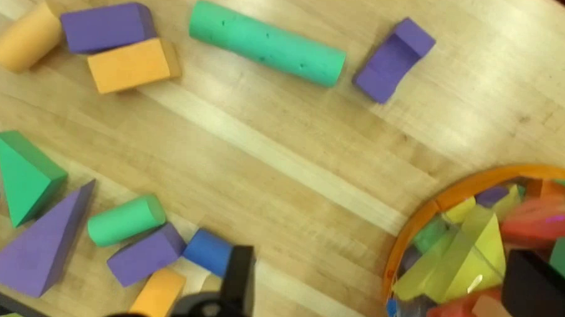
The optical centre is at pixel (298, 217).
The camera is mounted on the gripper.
pos of the green cylinder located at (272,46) relative to cam, x right, y down, z forward, in millimetres -23, -168, 450
